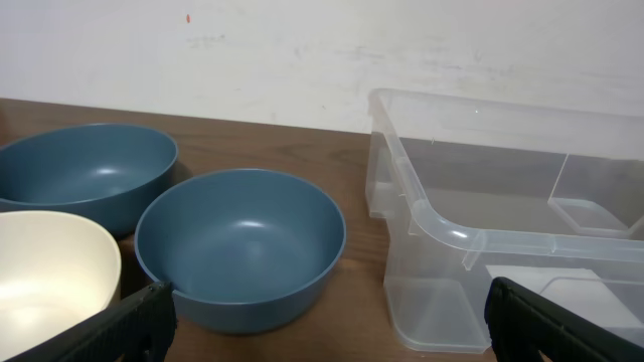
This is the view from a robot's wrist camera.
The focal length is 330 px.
Left or right: which way must the jaws travel to line up with the white bowl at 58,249? Use a full sentence.
To grasp the white bowl, the jaws have to slide left.
Is the white bowl still farther away than 30 cm along the line the tool tip is pointing?
No.
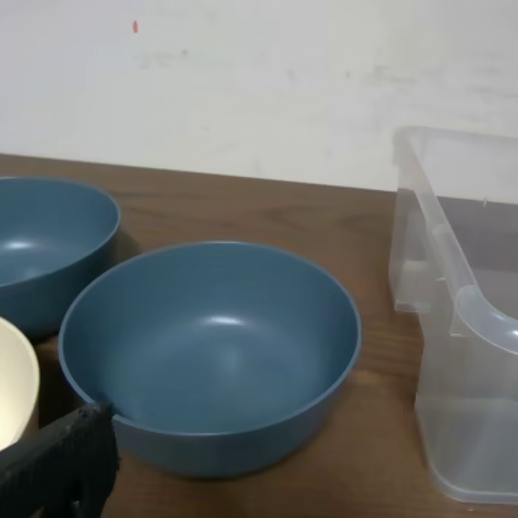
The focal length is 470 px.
Left or right: which way must the jaws travel to line up with the blue bowl at 209,338? Use a full sentence.
To grasp the blue bowl at 209,338, the jaws have to slide left.
Is the blue bowl at 209,338 still farther away than 38 cm along the line the tool tip is pointing?
No.
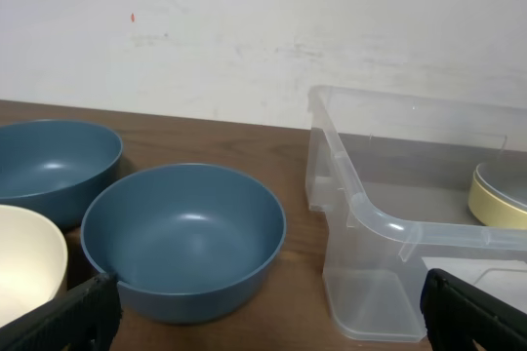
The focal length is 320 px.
Left or right: which way must the jaws travel to line up with the white bowl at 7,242? Use a full sentence.
To grasp the white bowl, the jaws have to slide left.
Is the white bowl still farther away than 20 cm along the line the tool tip is pointing?
No.
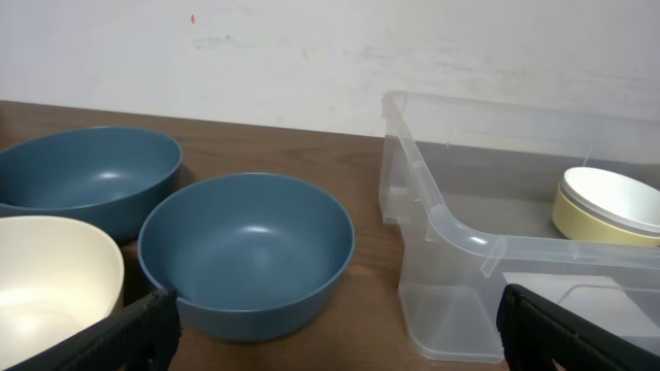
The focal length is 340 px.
Left or right: which way must the jaws travel to line up with the blue bowl at 245,242? Use a full sentence.
To grasp the blue bowl at 245,242, the jaws have to slide left.
Is the white bowl at 613,196 still farther away than 14 cm along the line the tool tip is pointing?
Yes.
